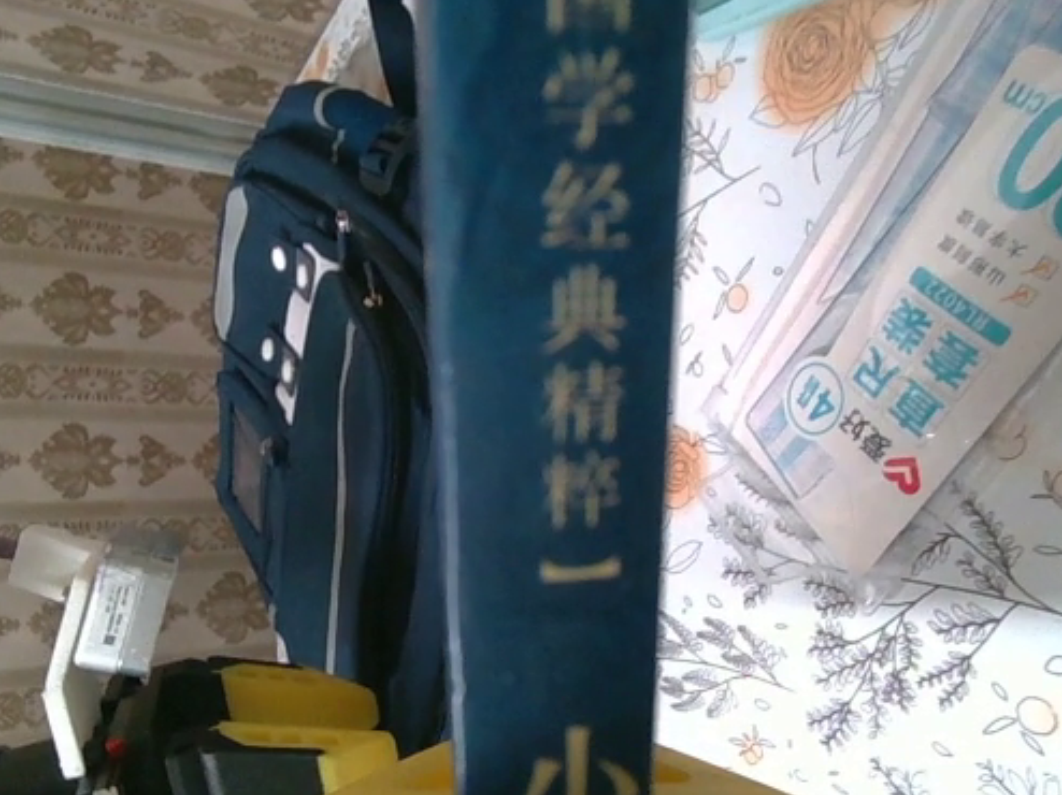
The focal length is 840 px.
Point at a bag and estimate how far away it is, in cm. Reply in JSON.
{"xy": [323, 475], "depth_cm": 45.6}
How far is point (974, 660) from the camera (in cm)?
20.8
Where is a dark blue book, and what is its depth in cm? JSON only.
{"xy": [553, 37], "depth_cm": 3.9}
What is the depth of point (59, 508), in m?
0.731
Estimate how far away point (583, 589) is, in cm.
4.6
